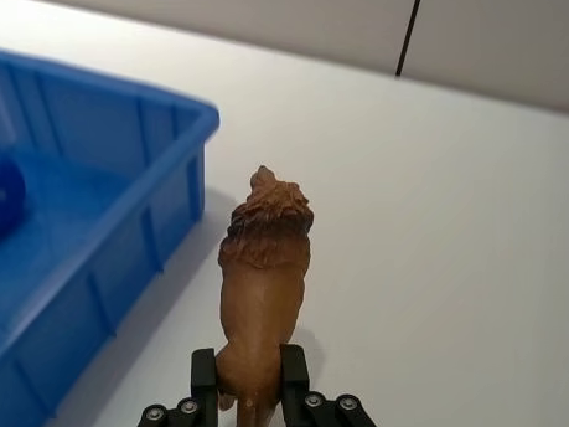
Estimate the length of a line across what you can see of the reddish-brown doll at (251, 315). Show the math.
Real size ≈ 2.7 cm
Opposite edges: (219, 310), (295, 323)
Size in pixels = √((295 − 219)² + (323 − 310)²) = 77 px
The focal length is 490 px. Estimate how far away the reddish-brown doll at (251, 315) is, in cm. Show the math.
Distance from the camera = focal length × real size / size in pixels = 490 × 2.7 / 77 = 17.2 cm
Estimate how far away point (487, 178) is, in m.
0.35
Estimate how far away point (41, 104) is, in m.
0.32
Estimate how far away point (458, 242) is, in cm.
30.2
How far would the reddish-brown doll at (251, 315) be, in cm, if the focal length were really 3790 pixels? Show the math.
Distance from the camera = focal length × real size / size in pixels = 3790 × 2.7 / 77 = 132.9 cm
